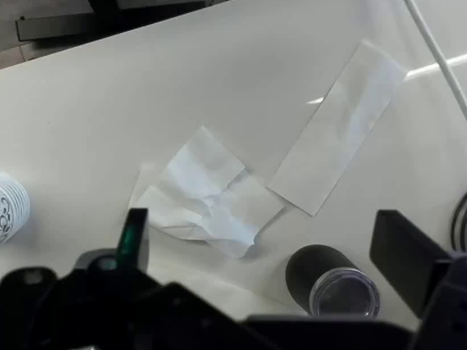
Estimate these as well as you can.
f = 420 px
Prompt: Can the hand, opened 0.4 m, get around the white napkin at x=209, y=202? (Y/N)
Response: Y.

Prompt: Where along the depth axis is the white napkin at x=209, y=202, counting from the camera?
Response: 572 mm.

